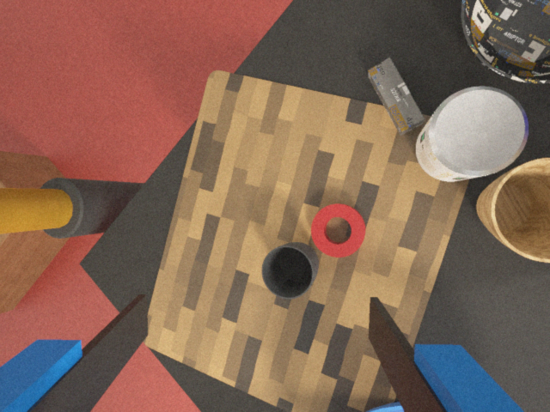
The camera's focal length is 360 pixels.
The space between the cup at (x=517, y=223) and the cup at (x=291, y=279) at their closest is 17 cm.
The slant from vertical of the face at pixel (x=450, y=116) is 90 deg.
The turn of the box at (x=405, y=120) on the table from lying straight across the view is 63 deg.
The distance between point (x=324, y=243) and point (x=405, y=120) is 16 cm.
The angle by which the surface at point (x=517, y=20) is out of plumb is 90 deg.
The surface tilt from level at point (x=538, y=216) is 80 deg.
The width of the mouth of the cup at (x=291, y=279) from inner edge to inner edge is 6 cm.
